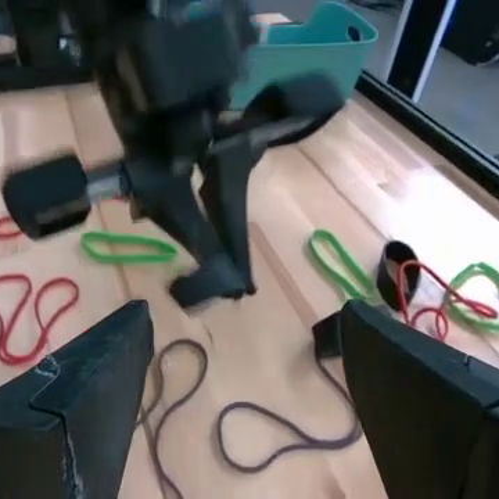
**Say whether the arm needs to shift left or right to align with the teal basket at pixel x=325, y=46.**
right

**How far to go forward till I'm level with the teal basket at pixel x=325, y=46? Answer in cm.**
40.7

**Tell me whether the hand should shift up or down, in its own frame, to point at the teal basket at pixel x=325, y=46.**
up

